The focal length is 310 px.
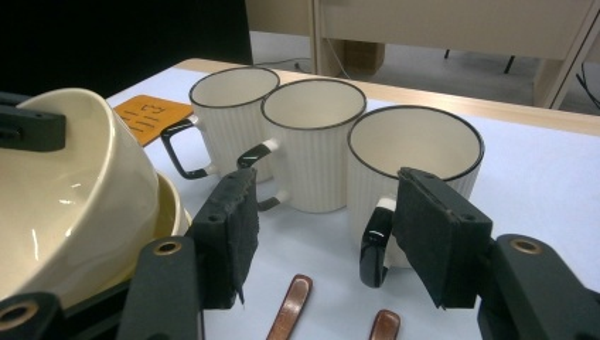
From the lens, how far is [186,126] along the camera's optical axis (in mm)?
272

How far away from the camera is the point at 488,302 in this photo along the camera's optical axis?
67 millimetres

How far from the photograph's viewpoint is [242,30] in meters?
1.509

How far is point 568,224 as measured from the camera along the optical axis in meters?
0.255

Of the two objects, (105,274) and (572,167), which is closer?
(105,274)

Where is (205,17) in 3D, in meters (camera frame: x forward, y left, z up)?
(1.352, 0.416, 0.675)

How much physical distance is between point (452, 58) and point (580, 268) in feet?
7.705

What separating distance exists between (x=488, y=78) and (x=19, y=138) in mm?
2292

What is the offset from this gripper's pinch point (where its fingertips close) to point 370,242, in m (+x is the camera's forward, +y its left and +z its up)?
(0.055, -0.029, -0.033)

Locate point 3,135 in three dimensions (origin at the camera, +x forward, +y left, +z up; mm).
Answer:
(166, 161, 19)

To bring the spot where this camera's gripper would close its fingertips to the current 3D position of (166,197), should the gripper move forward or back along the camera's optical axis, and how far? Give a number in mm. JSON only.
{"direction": "forward", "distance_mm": 87}

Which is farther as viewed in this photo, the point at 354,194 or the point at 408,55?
the point at 408,55

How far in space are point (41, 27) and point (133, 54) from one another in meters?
0.302

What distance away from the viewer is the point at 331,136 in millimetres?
224

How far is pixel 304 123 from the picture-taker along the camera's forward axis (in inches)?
11.77

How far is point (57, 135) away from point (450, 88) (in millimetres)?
2066

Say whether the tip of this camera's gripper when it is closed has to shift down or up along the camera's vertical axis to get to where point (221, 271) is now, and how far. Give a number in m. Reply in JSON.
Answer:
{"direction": "down", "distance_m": 0.017}

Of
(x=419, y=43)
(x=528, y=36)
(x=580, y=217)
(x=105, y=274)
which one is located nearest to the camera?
(x=105, y=274)

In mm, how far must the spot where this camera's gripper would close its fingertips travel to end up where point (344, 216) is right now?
176

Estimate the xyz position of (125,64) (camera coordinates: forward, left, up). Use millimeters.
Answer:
(1109, 635, 385)

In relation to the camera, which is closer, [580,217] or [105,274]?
[105,274]

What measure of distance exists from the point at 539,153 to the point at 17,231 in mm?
453

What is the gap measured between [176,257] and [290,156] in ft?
0.596

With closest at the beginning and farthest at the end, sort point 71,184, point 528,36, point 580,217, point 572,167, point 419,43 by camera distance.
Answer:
point 71,184 < point 580,217 < point 572,167 < point 528,36 < point 419,43

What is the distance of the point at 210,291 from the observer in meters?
0.073

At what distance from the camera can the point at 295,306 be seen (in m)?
0.214

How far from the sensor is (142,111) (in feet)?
1.562
